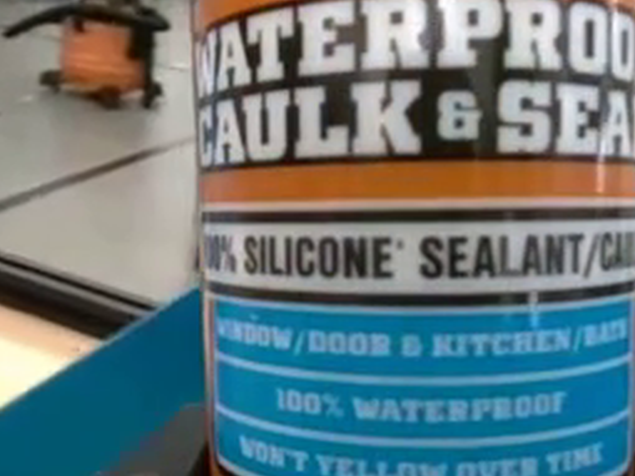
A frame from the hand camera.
How far is pixel (x=173, y=90) away from the held sealant tube at (x=422, y=307) (meters)? Reply in plain English. -> Going straight from pixel (x=173, y=90) to the held sealant tube at (x=422, y=307) covers 4.738m.
Kindly provide the distance between pixel (x=601, y=125) and pixel (x=601, y=297). Answer in meters. Reply in plain English. -> The vector from pixel (x=601, y=125) to pixel (x=601, y=297) has a length of 0.015m.
How far does the camera sit from the held sealant tube at (x=422, y=307) (meters)? Reply in plain English. -> The photo places the held sealant tube at (x=422, y=307) at a depth of 0.066m.
Let me know how far beyond pixel (x=267, y=16) pixel (x=6, y=168) sits along the viewing direction. Answer in meters. Reply in plain English. -> Seen from the camera, pixel (x=6, y=168) lies further off than pixel (x=267, y=16) by about 2.993m.
Tell me how far into the scene pixel (x=601, y=125) sits, measured from the camera. Answer in meters. Reply in plain English. -> Pixel (x=601, y=125) is at a depth of 0.070m.
Is pixel (x=173, y=90) nearer to the camera than pixel (x=297, y=200), or the other way round? Reply in plain English. -> In this photo, of pixel (x=297, y=200) and pixel (x=173, y=90), the one closer to the camera is pixel (x=297, y=200).
Please tell me the depth of pixel (x=601, y=297) as seen from the camera. Answer in meters. Reply in plain English. -> From the viewpoint of this photo, pixel (x=601, y=297) is 0.071m away.
